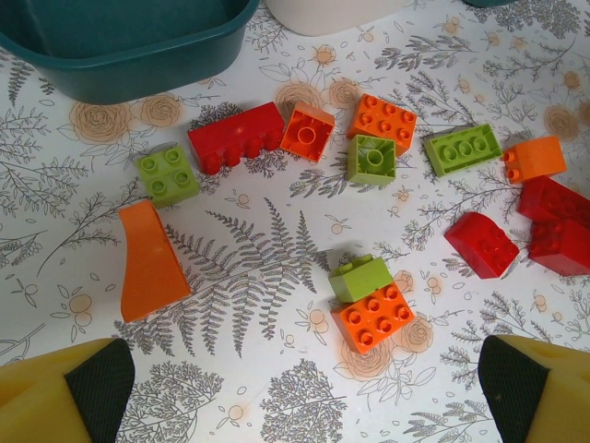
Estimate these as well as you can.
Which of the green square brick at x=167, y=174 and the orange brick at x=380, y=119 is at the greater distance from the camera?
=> the orange brick
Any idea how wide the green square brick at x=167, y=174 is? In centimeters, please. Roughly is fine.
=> 3 cm
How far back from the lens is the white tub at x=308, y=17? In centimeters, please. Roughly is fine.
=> 28 cm
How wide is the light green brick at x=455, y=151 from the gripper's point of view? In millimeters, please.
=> 31 mm
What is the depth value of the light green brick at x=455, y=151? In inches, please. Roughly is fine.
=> 12 in
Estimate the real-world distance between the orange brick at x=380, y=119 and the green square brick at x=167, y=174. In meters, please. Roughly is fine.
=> 0.16 m
